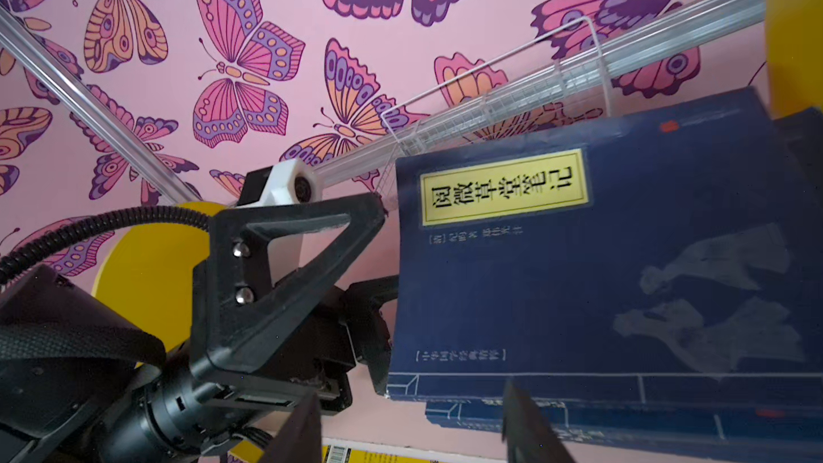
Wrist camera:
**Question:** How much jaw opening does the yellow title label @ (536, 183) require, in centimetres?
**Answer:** 2.8 centimetres

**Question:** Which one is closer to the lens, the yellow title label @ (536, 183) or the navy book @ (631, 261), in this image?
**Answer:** the navy book

